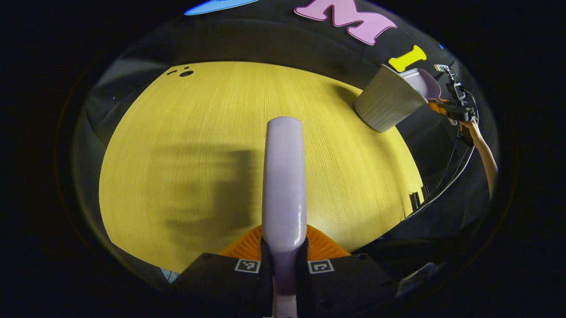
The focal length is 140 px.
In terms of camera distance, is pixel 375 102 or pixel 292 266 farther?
pixel 375 102

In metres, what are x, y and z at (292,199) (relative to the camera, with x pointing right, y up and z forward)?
(0.007, -0.034, 0.107)

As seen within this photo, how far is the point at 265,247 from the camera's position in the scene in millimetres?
90

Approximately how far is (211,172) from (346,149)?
0.923ft

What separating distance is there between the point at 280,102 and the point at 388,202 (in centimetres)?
38.4

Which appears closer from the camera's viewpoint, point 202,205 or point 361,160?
point 202,205

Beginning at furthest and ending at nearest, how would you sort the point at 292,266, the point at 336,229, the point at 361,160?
the point at 361,160 → the point at 336,229 → the point at 292,266

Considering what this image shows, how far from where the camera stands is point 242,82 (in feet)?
1.02

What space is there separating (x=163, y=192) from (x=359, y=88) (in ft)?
2.64

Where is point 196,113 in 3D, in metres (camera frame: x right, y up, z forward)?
(-0.174, 0.110, 0.234)

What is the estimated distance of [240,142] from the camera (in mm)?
235

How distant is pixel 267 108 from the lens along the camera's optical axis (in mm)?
285

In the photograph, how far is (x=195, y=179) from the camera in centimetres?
18.6

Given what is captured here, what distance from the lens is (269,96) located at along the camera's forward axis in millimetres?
306

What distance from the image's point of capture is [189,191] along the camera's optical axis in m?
0.17

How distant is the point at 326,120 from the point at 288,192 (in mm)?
277

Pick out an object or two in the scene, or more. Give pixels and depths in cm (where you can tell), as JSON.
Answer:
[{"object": "dustpan", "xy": [425, 83]}, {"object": "yellow desktop", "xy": [177, 132], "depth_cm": 20.7}, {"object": "bin", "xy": [386, 104]}, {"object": "pale lilac broom", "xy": [284, 176]}]

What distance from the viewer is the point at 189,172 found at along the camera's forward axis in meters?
0.19
